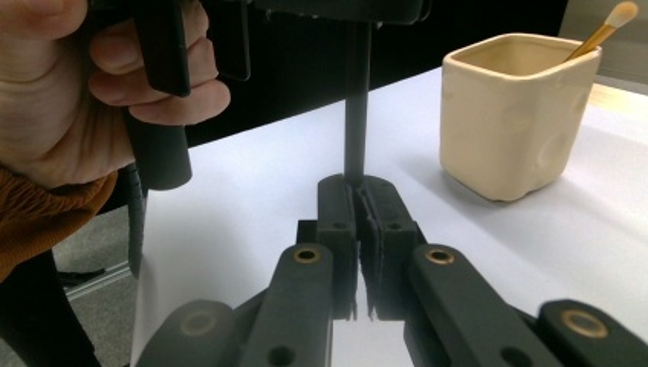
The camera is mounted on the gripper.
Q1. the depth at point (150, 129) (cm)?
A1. ~14.7 centimeters.

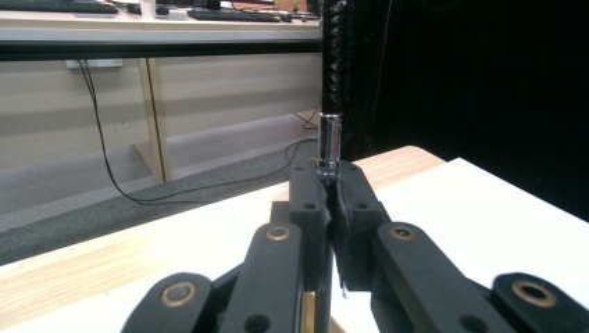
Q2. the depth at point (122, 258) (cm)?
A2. ~32.1 centimeters.

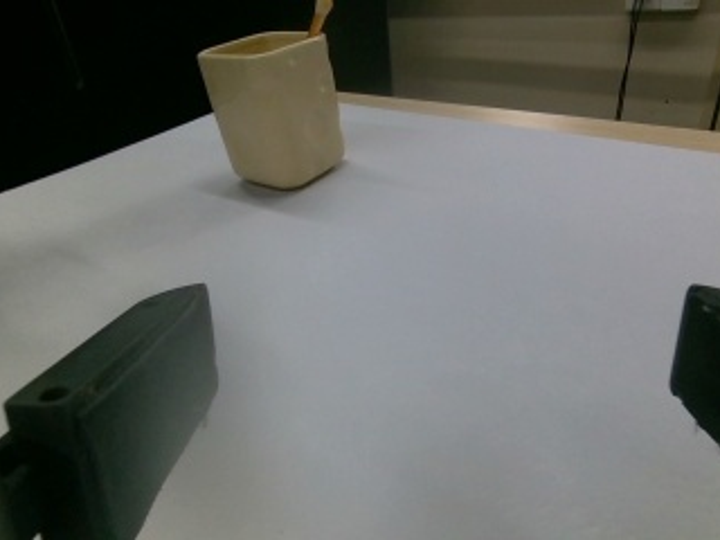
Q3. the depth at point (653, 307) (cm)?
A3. ~23.6 centimeters.

